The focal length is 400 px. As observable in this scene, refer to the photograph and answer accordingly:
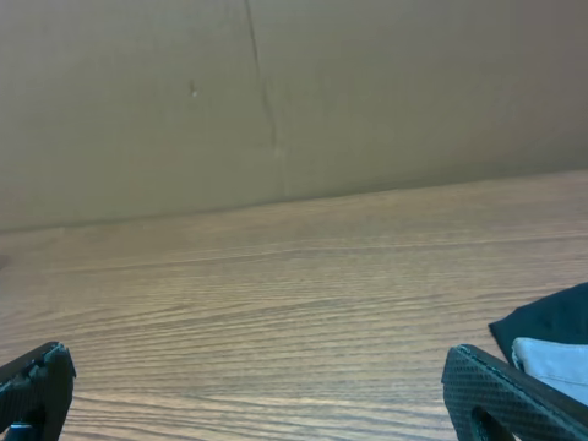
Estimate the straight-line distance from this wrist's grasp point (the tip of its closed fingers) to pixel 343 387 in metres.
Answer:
0.241

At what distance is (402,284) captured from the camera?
0.413 meters

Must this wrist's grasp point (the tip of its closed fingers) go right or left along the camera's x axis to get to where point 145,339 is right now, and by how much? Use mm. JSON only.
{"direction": "left", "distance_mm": 144}

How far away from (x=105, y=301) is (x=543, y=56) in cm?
61.5

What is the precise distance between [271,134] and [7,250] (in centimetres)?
52.2

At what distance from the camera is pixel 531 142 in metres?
0.569

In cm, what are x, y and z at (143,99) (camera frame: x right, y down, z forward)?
(-22.5, -18.1, 57.5)

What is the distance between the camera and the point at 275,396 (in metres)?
0.312

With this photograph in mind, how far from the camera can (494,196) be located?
54.7cm

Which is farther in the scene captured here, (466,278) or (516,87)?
(516,87)

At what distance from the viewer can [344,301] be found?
0.403m

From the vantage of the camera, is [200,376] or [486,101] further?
[486,101]

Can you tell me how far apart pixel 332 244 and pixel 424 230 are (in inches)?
4.39

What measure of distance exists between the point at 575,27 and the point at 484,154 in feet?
0.566

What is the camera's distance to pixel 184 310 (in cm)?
43.1

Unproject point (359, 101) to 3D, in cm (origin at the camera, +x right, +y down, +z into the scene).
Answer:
(8.8, -16.4, 55.5)

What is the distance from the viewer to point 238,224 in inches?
23.70

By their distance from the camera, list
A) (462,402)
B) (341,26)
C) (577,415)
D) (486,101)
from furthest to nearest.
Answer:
1. (486,101)
2. (341,26)
3. (462,402)
4. (577,415)

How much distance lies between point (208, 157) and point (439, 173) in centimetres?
34.7

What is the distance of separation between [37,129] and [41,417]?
684 millimetres

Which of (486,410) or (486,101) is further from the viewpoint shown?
(486,101)

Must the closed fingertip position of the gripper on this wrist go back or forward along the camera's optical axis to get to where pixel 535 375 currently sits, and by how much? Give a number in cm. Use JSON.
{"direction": "forward", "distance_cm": 18.2}

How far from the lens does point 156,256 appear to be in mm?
555

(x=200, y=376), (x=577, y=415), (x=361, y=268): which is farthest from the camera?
(x=361, y=268)

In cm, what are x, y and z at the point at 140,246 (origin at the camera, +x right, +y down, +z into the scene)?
(-23.7, 4.1, 59.3)

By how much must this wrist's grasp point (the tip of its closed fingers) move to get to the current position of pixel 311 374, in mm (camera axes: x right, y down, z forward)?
(23, 91, 233)

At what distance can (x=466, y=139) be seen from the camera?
0.574 metres
